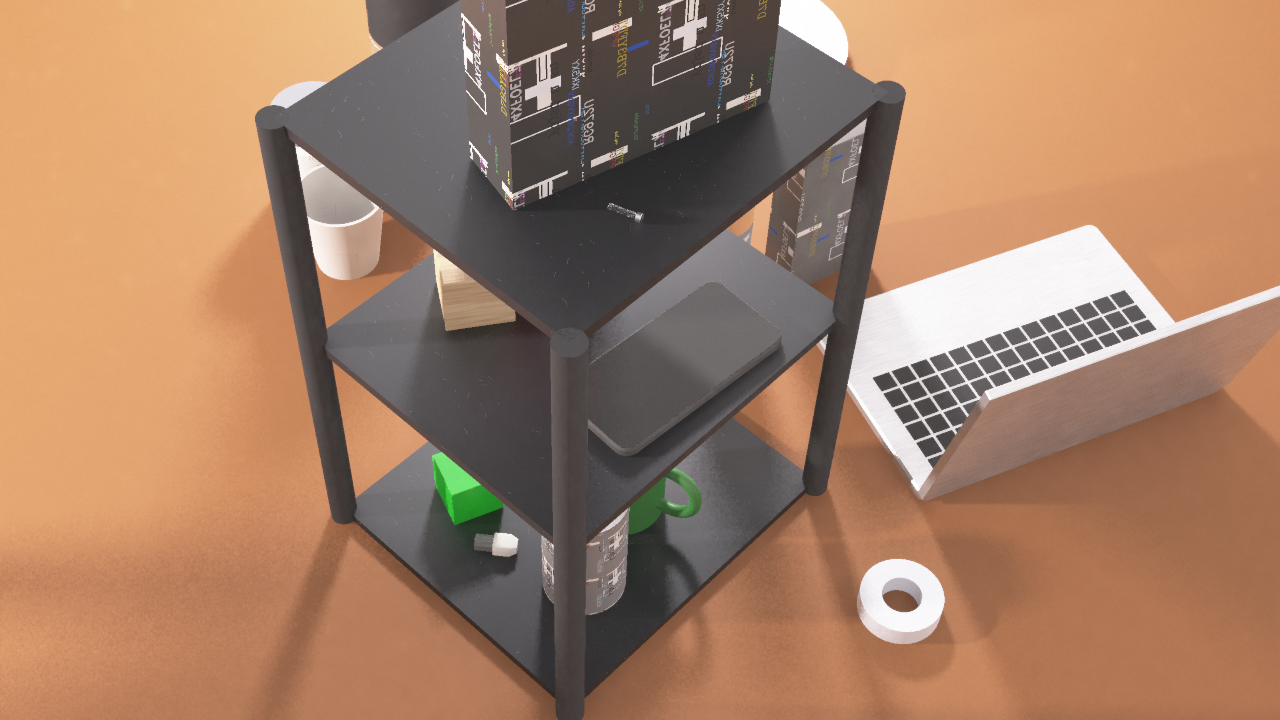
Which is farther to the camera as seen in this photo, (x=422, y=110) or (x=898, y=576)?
(x=898, y=576)

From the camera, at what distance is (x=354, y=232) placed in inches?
59.81

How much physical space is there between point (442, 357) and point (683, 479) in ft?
0.755

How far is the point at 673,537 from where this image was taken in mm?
1404

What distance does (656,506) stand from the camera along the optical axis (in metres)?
1.397

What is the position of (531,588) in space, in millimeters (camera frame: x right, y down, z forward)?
(-86, 181, 1370)

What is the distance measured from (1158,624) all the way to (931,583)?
0.184 metres

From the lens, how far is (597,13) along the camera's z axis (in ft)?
3.132

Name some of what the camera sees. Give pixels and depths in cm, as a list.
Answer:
- bolt (627, 212): 102.9 cm

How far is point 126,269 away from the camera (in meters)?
1.578

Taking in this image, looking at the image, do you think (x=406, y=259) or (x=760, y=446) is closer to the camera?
(x=760, y=446)

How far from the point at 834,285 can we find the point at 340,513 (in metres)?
0.501

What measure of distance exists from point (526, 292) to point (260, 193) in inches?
28.51

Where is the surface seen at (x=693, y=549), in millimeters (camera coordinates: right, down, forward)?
(43, 153, 1397)

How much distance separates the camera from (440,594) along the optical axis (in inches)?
53.85

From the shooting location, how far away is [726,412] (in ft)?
3.984

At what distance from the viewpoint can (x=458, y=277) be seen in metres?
1.218
